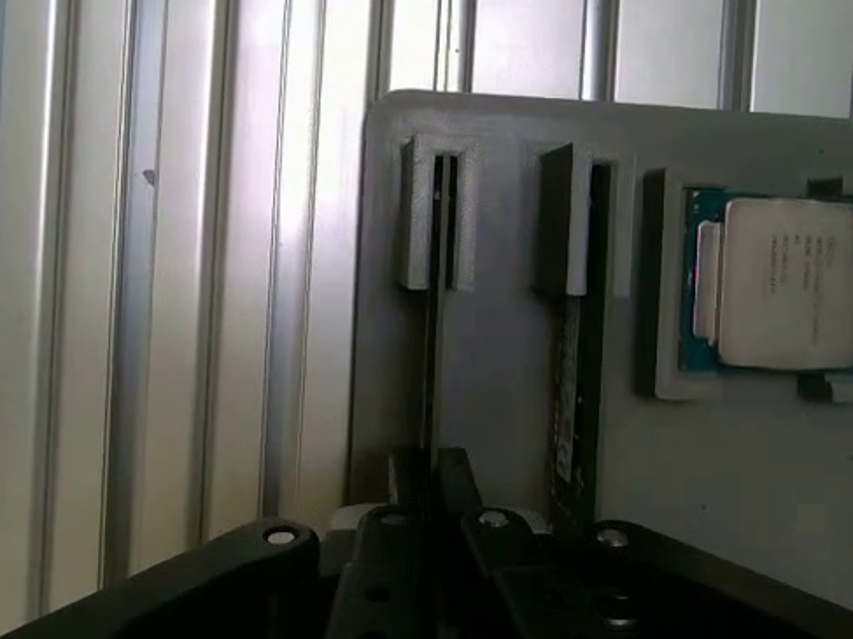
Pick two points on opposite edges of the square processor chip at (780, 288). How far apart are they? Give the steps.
True size ≈ 4.2 cm
Opposite edges: (778, 370), (784, 198)
Size in pixels = sqrt((784 - 778)^2 + (370 - 198)^2) = 172 px
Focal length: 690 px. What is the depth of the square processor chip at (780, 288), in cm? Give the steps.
Distance from the camera = focal length * true size / size in pixels = 690 * 4.2 / 172 = 16.8 cm
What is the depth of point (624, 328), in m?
0.176
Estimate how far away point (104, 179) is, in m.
0.176
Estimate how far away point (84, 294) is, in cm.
17.6
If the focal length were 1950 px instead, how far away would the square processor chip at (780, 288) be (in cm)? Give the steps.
Distance from the camera = focal length * true size / size in pixels = 1950 * 4.2 / 172 = 47.6 cm
